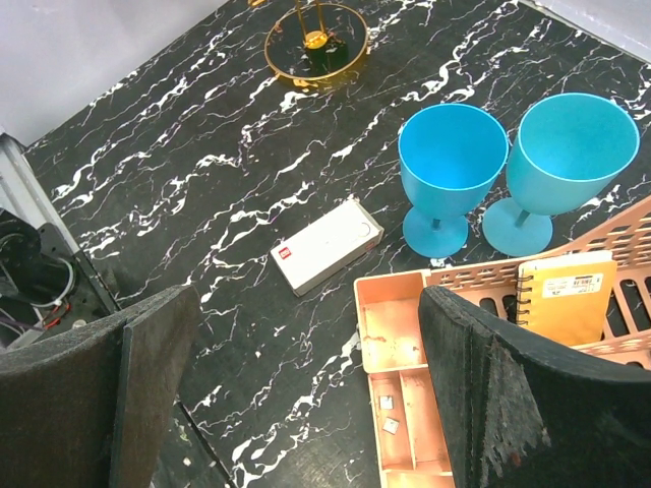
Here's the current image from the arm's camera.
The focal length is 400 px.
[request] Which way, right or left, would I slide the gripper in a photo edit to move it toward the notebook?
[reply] Right.
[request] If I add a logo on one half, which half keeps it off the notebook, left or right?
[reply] Left.
